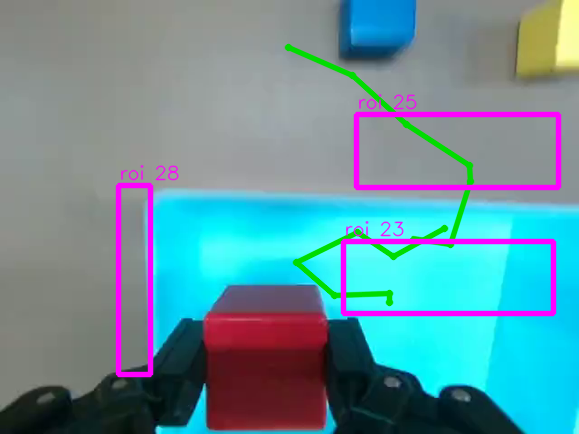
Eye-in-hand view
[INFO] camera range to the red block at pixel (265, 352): 12cm.
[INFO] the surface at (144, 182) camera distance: 32cm.
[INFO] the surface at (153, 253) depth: 24cm.
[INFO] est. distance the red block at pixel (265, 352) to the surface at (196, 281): 22cm.
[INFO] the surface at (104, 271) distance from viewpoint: 33cm.
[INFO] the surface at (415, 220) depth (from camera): 33cm.
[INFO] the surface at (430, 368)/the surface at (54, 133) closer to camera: The surface at (54, 133).
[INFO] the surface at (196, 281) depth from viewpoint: 33cm.
